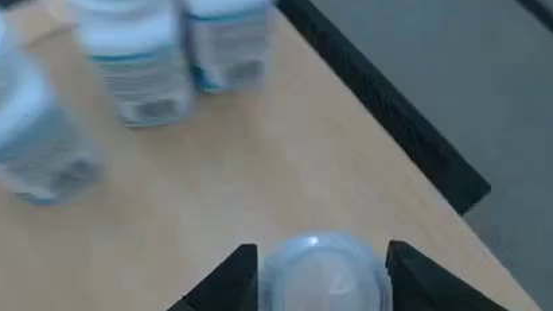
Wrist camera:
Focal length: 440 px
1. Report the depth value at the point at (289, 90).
~22.5 centimeters
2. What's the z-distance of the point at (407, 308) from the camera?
~8.2 centimeters
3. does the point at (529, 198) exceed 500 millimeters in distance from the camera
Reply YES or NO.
YES
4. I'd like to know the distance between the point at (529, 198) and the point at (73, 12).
~117.2 centimeters
